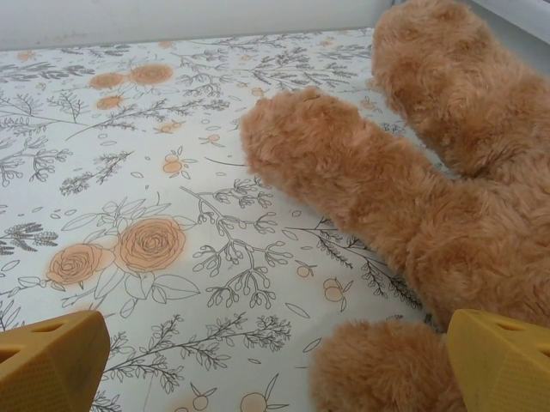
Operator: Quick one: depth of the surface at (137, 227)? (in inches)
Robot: Roughly 8.1 in.
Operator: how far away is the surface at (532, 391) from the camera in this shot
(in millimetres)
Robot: Roughly 66 mm.
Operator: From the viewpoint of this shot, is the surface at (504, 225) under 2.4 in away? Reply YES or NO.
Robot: NO.
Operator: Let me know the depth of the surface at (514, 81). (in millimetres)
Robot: Roughly 148 mm.
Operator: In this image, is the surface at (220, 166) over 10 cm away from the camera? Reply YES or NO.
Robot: YES.
